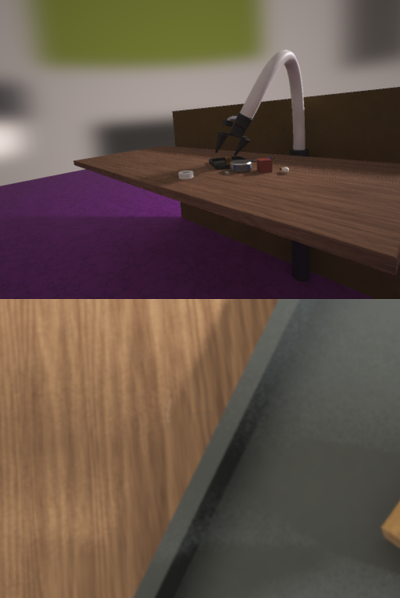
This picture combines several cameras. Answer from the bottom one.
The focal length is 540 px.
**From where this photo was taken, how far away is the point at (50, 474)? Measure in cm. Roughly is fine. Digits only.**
21

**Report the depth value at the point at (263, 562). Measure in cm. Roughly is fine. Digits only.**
17

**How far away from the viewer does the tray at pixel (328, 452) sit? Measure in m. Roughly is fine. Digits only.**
0.17

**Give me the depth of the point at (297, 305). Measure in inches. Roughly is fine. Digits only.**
7

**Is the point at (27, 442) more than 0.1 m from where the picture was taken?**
yes

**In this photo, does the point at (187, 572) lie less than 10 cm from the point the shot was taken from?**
no

